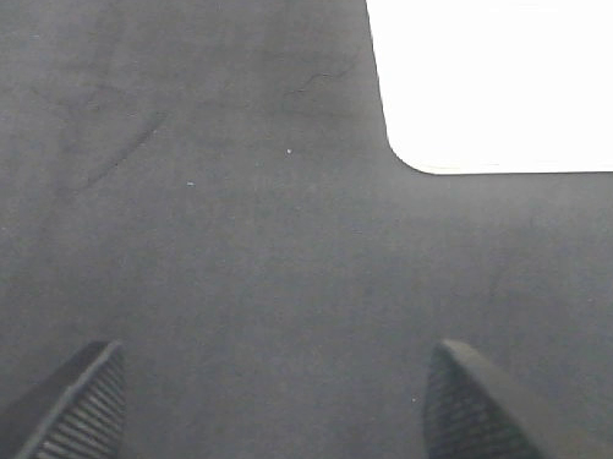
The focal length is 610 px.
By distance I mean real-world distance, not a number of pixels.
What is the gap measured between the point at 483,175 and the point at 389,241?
0.083 metres

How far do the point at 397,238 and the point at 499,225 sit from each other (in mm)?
65

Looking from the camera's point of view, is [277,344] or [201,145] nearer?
[277,344]

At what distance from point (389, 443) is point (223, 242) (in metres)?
0.148

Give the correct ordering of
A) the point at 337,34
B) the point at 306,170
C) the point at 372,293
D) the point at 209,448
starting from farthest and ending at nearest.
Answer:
the point at 337,34, the point at 306,170, the point at 372,293, the point at 209,448

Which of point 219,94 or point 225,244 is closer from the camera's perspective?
point 225,244

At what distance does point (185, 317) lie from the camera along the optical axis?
345 mm

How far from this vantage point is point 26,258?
360mm

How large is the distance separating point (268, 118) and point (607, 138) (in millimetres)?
229

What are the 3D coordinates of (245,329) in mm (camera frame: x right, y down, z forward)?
(-34, 56, 342)

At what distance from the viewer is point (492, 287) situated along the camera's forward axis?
36.4 centimetres

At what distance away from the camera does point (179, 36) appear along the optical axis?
469 mm

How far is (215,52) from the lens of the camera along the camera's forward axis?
18.16 inches

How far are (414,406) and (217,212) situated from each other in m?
0.164

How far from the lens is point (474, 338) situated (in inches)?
13.62

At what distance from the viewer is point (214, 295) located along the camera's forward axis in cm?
35.3

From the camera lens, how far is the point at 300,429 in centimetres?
31.5

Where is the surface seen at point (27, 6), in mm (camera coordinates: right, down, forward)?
(-222, -177, 480)

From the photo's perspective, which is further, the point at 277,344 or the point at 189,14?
the point at 189,14

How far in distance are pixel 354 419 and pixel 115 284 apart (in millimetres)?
155

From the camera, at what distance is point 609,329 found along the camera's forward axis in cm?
35.3

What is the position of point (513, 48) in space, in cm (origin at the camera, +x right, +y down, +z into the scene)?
(15.4, -13.6, 47.0)

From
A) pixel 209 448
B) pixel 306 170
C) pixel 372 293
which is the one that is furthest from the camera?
pixel 306 170
